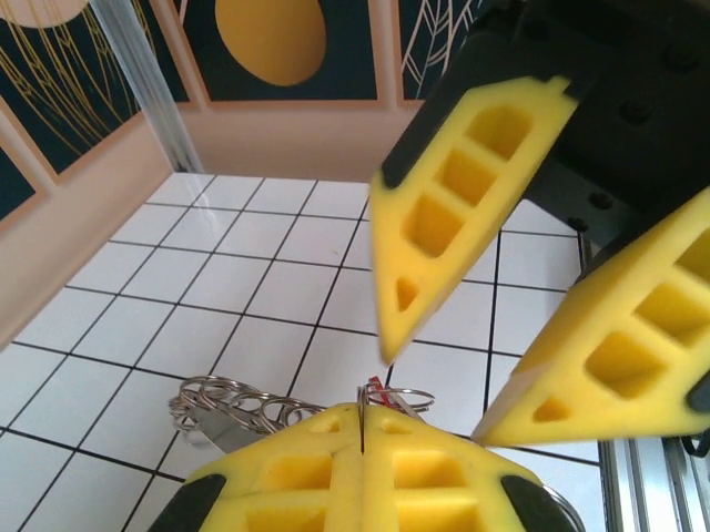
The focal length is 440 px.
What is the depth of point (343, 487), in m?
0.062
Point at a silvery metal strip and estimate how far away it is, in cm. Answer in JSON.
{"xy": [117, 17], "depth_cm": 69.1}
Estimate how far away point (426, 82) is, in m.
0.650
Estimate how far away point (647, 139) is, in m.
0.100
